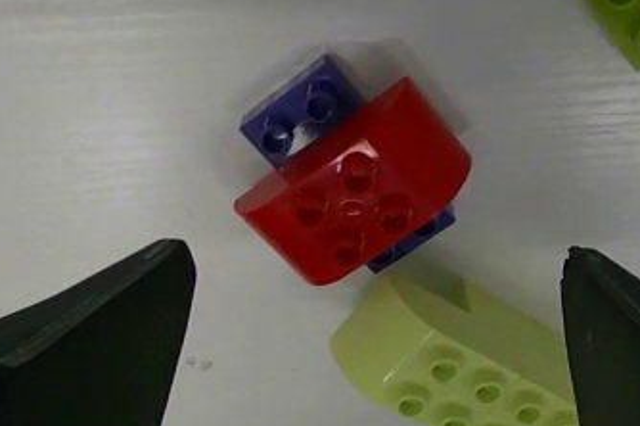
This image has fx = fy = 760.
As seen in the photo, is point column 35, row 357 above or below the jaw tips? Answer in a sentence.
Point column 35, row 357 appears below the jaw tips in the photo.
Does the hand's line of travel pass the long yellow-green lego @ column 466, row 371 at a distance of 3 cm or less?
Nope
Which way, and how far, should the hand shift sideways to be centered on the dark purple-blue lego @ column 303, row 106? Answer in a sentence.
That's 2.0 cm to the left.
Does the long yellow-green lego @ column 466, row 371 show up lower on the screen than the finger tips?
Yep.
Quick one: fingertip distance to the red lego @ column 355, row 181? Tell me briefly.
5.3 cm, roughly.
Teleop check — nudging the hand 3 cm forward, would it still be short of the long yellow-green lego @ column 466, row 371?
Nope
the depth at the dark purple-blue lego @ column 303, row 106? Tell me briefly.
Roughly 20.5 cm from the viewpoint.
